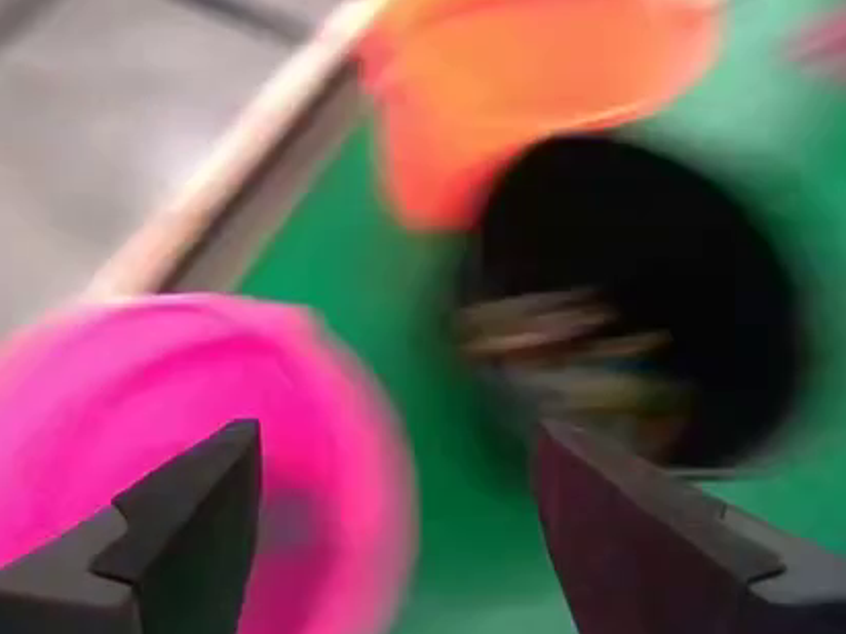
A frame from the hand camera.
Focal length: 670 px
- Which side of the fingers is the pink bucket at x=126, y=456 on, and how far over?
- 106 mm to the left
- In the end effector's frame, what's the up/down move from the current aim to the pink bucket at x=126, y=456?
- 92 mm down
- Quick check: fingertips to the pink bucket at x=126, y=456, along the approach axis, how far?
- 158 mm
